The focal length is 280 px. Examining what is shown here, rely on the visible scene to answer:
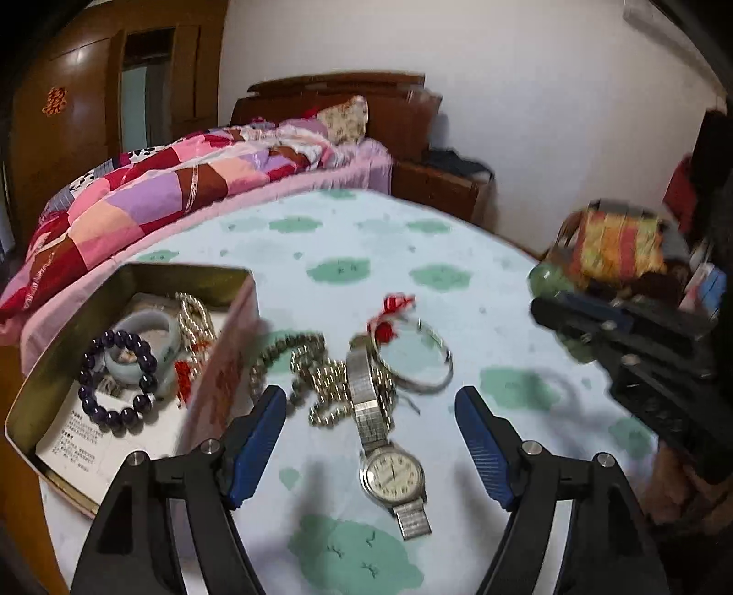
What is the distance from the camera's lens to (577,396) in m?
0.182

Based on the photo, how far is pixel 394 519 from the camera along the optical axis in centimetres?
12.0

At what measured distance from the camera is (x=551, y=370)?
204 millimetres

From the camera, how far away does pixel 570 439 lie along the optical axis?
0.502 ft

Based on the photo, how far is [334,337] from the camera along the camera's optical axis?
220 millimetres

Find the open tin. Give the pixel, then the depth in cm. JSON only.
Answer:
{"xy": [138, 275], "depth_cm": 19.9}

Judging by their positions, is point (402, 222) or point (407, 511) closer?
point (407, 511)

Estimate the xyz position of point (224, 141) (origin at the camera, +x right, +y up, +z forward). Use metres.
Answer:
(-0.713, 0.856, 1.053)

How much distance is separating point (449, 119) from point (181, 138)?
78.59 inches

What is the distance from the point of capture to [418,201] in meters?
1.544

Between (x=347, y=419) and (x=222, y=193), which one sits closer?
(x=347, y=419)

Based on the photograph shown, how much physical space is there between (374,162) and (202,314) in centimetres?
150.1

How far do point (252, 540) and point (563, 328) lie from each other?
0.632 ft

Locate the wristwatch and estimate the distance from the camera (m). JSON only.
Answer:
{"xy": [392, 472], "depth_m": 0.142}

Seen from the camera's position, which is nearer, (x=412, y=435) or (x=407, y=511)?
(x=407, y=511)

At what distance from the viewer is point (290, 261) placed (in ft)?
0.963

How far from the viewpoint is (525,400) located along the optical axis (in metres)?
0.182

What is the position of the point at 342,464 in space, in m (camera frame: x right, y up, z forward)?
(-0.015, -0.084, 0.143)

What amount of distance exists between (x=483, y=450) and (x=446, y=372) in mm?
121
